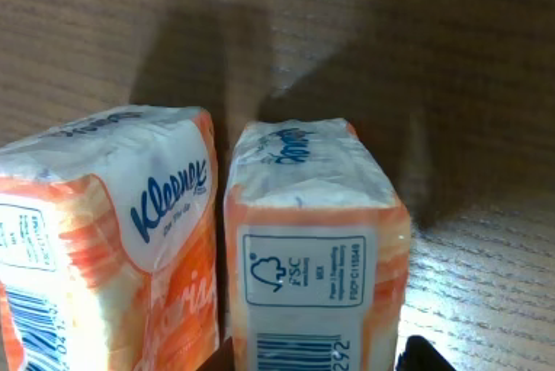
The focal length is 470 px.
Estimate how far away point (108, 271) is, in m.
0.074
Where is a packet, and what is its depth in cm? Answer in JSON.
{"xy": [89, 198], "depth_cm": 6.9}
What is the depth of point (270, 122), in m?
0.112
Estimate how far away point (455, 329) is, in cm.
12.1
